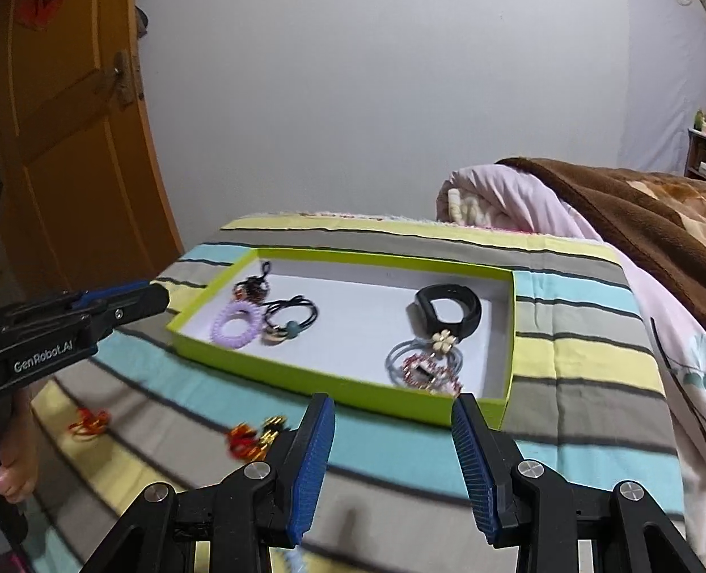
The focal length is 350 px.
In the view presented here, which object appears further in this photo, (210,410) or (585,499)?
(210,410)

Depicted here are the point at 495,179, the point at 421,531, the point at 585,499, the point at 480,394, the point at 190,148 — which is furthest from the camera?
the point at 190,148

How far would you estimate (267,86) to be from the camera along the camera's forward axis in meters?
1.12

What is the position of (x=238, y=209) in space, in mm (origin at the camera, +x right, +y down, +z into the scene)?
(-478, -321, 1376)

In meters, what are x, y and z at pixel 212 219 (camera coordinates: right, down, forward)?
(-0.600, -0.290, 1.385)

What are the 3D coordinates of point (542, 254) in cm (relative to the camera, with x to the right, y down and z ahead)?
(21.9, -4.1, 36.2)

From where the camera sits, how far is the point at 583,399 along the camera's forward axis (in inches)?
7.65

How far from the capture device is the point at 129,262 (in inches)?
42.47

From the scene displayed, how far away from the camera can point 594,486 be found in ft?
0.47

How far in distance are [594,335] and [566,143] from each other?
1484mm

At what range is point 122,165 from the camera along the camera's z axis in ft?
2.90

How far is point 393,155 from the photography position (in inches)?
51.43

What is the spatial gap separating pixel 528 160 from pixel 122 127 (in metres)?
1.11

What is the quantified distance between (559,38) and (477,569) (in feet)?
5.63

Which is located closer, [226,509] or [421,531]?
[226,509]

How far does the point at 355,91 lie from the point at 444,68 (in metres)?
0.35

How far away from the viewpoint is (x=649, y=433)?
0.16m

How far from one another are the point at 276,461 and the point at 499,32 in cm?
154.2

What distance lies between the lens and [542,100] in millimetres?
1184

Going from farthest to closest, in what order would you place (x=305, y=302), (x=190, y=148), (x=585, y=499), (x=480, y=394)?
(x=190, y=148) → (x=305, y=302) → (x=480, y=394) → (x=585, y=499)

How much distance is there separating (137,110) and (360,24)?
80.7 centimetres

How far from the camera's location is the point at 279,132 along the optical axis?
4.012 feet

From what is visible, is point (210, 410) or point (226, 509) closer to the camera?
point (226, 509)
